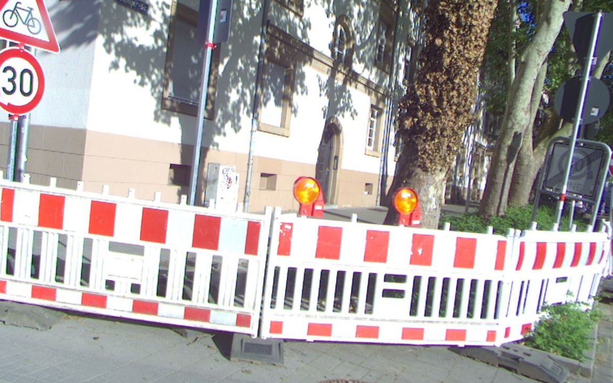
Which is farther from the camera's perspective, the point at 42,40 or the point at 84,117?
the point at 84,117

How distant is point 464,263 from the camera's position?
14.7 ft

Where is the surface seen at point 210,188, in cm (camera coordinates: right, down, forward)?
(-209, -7, 1127)

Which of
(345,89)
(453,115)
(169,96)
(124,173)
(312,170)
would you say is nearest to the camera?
(453,115)

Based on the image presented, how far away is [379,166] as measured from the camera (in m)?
20.9

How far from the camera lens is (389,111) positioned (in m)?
21.3

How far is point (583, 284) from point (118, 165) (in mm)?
7218

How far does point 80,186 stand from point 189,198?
2.80 m

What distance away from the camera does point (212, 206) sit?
11237mm

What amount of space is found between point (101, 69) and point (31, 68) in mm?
4069

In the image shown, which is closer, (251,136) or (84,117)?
(84,117)

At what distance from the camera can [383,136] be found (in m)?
20.9

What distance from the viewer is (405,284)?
213 inches

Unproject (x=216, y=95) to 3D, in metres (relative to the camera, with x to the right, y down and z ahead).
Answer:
(-1.97, -2.01, 11.20)

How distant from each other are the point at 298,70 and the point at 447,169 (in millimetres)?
8517

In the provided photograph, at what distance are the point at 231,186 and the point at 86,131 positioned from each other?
380cm

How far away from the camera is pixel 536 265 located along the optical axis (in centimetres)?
501

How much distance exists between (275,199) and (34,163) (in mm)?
6475

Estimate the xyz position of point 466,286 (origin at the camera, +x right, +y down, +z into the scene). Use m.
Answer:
(1.58, 0.91, 5.34)

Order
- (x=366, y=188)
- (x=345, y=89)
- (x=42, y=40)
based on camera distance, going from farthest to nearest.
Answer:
(x=366, y=188)
(x=345, y=89)
(x=42, y=40)

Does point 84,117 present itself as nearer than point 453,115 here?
No

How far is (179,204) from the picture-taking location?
10629 millimetres

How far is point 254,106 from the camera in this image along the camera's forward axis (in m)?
12.7
